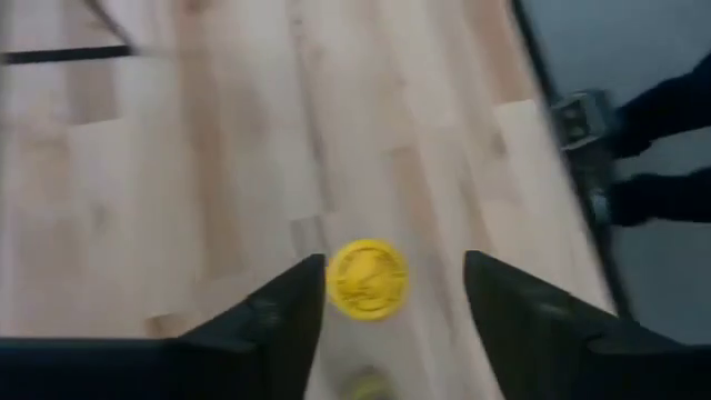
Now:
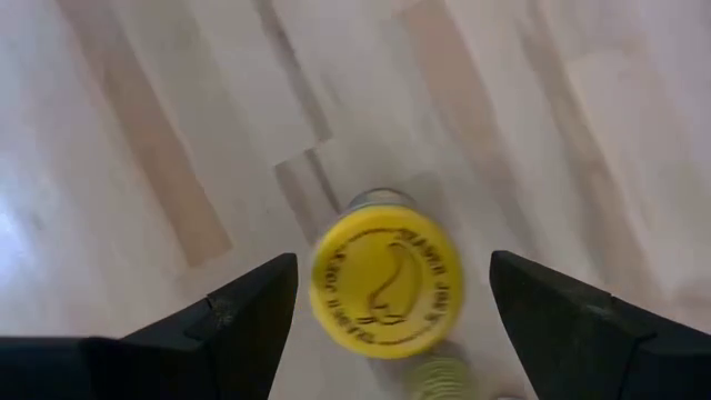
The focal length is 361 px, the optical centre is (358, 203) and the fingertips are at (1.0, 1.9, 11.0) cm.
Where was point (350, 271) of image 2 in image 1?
[353, 266]
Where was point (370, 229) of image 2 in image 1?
[367, 247]
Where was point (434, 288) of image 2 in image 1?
[395, 284]
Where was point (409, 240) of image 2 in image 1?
[385, 257]
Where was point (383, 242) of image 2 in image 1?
[372, 255]
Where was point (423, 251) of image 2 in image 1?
[391, 264]
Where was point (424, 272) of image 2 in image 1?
[390, 275]
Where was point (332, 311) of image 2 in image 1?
[339, 286]
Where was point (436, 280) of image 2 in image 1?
[396, 280]
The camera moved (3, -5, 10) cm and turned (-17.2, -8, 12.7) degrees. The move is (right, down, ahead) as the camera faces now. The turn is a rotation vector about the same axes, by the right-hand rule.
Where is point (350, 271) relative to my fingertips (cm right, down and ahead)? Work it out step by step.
In image 1: (353, 266)
Lens distortion: small
Corrected for the turn = (353, 266) rotated by (17.2, 8, -12.7) degrees = (405, 151)
Disparity in y = 151 − 271 = -120 px
Pixels from centre = 151 − 203 = -52 px
Depth = (focal length × move down − pixels from centre × move ahead) / disparity = (361 × (-5) − (-52) × 10) / (-120) = (-1805 − (-520)) / (-120) = -1285 / (-120) = 10.7 cm
Right of the camera = (x − centre x) × depth / focal length = (350 − 358) × 10.7 / 361 = -0.2 cm
Down from the camera = (y − centre y) × depth / focal length = (271 − 203) × 10.7 / 361 = 2.0 cm
Offset = (right, down, depth) − fingertips = (-0.2, 2.0, 10.7) − (1.0, 1.9, 11.0) = (-1.2, 0.1, -0.3) cm
Between the fingers? yes
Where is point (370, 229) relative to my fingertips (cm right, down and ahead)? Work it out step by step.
In image 1: (367, 247)
Lens distortion: small
Corrected for the turn = (367, 247) rotated by (17.2, 8, -12.7) degrees = (416, 129)
Disparity in y = 129 − 229 = -100 px
Pixels from centre = 129 − 203 = -74 px
Depth = (focal length × move down − pixels from centre × move ahead) / disparity = (361 × (-5) − (-74) × 10) / (-100) = (-1805 − (-740)) / (-100) = -1065 / (-100) = 10.7 cm
Right of the camera = (x − centre x) × depth / focal length = (370 − 358) × 10.7 / 361 = 0.4 cm
Down from the camera = (y − centre y) × depth / focal length = (229 − 203) × 10.7 / 361 = 0.8 cm
Offset = (right, down, depth) − fingertips = (0.4, 0.8, 10.7) − (1.0, 1.9, 11.0) = (-0.6, -1.1, -0.3) cm
Between the fingers? maybe
